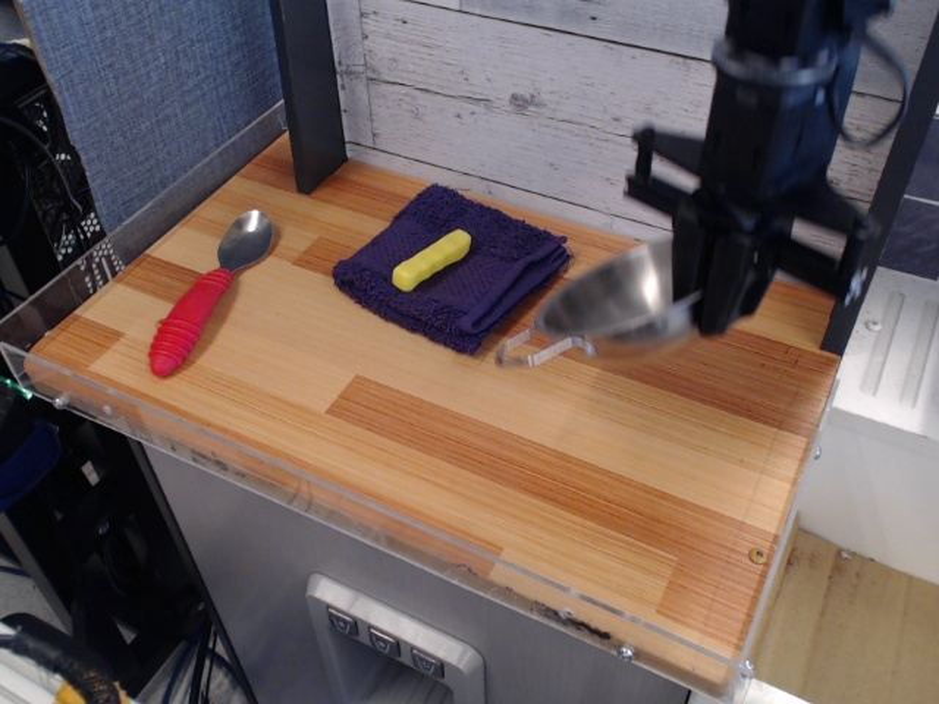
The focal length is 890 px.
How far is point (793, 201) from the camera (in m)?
0.314
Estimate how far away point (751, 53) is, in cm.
29.3
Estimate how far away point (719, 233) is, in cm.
34.3
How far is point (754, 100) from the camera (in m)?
0.299
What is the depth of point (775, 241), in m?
0.327
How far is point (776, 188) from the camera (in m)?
0.319
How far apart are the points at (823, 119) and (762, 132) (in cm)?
3.1
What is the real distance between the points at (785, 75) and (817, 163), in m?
0.056
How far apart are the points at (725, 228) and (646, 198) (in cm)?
3.9
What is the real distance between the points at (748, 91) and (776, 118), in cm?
1.3
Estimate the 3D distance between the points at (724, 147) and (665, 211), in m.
0.047
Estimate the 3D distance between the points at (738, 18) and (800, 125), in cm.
4.4
